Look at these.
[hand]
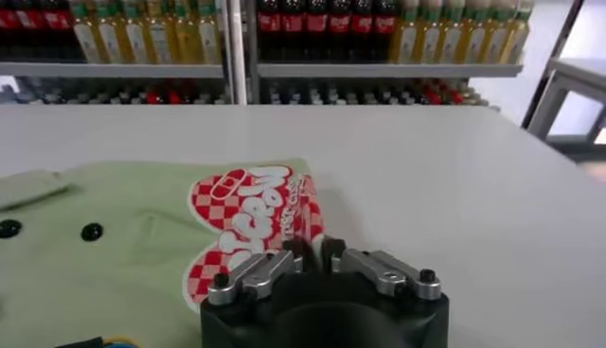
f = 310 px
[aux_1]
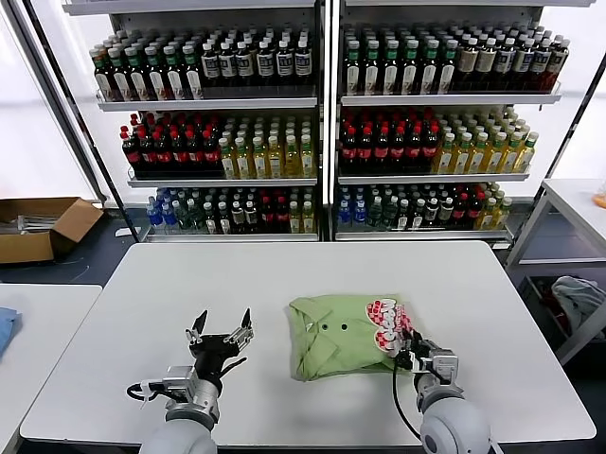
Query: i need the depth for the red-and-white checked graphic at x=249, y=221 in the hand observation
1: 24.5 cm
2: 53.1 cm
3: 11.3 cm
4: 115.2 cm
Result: 1
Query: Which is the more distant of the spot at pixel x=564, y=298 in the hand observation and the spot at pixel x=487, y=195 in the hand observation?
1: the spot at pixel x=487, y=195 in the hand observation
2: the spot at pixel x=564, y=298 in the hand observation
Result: 1
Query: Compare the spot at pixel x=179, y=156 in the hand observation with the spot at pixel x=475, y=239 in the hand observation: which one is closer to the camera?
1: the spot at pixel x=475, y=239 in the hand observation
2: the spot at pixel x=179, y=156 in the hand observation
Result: 1
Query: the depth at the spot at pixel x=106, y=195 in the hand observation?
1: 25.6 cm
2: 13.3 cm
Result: 1
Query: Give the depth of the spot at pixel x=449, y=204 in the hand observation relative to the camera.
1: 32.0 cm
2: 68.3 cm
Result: 1
